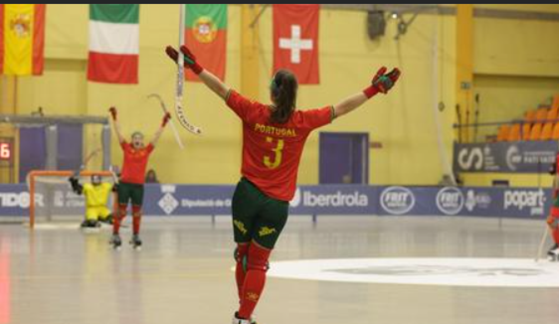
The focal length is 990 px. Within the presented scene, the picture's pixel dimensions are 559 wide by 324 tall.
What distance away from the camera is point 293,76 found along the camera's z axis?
26.3ft

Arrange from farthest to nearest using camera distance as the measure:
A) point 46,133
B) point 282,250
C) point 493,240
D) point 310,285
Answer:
point 46,133 → point 493,240 → point 282,250 → point 310,285

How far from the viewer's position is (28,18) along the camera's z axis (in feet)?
104

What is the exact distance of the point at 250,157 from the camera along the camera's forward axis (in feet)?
26.6

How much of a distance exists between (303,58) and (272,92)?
26260 mm

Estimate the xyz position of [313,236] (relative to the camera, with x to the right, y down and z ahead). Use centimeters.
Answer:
(85, 187, 2483)

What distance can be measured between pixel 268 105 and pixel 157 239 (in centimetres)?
1542

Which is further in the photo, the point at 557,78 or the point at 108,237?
the point at 557,78

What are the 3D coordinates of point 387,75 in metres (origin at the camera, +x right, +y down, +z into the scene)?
(0.89, -0.71, 8.18)

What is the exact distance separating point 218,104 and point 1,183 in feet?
33.4

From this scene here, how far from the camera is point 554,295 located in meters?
11.9

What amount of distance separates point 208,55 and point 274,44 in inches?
108

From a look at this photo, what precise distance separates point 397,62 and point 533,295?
29.8 meters

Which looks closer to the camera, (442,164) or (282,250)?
(282,250)

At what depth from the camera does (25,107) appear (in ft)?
118

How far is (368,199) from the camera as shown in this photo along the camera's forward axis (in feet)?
113

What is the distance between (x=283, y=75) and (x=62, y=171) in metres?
22.5

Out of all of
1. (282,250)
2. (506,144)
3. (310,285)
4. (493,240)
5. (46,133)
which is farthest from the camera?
(506,144)

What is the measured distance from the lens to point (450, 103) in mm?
41719

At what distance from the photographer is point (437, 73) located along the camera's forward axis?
41469mm

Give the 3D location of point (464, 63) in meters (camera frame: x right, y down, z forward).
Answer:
(7.78, -4.14, 41.69)

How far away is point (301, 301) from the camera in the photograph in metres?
11.1

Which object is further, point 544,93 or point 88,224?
point 544,93
